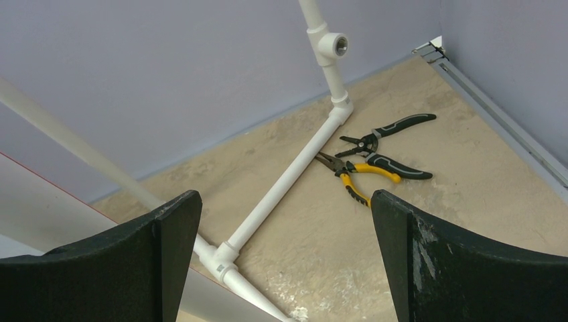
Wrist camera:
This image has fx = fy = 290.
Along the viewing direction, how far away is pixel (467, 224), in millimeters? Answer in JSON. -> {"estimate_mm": 362}
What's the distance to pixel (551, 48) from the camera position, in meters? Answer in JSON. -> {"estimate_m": 0.347}
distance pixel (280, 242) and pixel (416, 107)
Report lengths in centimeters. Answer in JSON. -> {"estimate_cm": 33.1}
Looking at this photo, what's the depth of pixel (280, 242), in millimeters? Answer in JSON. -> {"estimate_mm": 461}
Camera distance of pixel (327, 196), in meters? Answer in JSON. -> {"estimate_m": 0.476}
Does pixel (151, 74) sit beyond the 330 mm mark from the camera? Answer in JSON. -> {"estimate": true}
